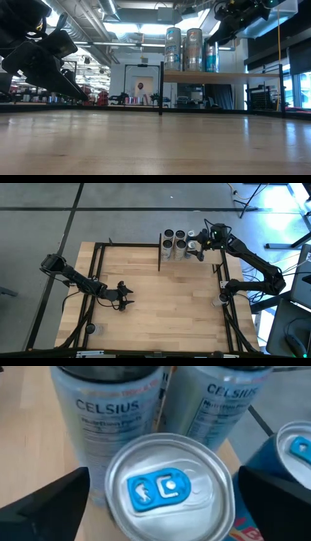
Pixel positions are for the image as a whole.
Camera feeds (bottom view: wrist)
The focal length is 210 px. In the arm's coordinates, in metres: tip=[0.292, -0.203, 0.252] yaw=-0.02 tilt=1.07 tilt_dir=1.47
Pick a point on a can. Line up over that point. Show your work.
Can: at (169, 490)
Spot straight below the gripper: (162, 478)
Gap right in the image ≈ -0.003 m
Gap up in the image ≈ -0.018 m
Image right, in the arm's axes = (cos(yaw), sin(yaw)) = (cos(-0.02), sin(-0.02)) = (1.000, -0.020)
Image up, in the arm's axes = (-sin(yaw), cos(yaw)) = (0.020, 1.000)
Move = gap right × image right + gap up × image up = -0.003 × (1.000, -0.020) + (-0.018) × (0.020, 1.000) = (-0.003, -0.018) m
Target = tip + move = (0.292, -0.203) + (-0.003, -0.018) = (0.289, -0.221) m
Length of the move = √((-0.003)² + (-0.018)²) = 0.018 m
Already lined up (within 0.02 m)? 0.018 < 0.02, so yes
